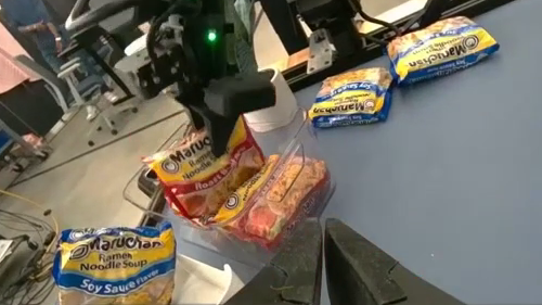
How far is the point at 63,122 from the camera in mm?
5278

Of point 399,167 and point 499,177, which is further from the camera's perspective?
point 399,167

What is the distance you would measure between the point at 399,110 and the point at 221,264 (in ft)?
1.025

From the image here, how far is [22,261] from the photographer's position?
2835 millimetres

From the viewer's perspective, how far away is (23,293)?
2.469 meters

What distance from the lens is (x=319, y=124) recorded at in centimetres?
53.1

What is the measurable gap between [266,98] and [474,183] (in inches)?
8.70

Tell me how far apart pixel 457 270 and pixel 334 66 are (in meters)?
0.442

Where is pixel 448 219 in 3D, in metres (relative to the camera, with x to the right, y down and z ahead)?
(0.169, 0.064, 0.321)

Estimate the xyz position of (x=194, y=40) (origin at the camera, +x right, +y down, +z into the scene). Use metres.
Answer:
(-0.072, -0.106, 0.344)

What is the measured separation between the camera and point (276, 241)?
376mm

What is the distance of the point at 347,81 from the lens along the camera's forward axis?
537 millimetres

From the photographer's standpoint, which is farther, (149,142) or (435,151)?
(149,142)

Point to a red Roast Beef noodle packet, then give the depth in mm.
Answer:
(201, 174), 434 mm

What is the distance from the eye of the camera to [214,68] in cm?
35.9

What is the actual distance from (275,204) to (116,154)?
344.8 centimetres

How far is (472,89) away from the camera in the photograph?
0.431 meters

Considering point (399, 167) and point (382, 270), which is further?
point (399, 167)
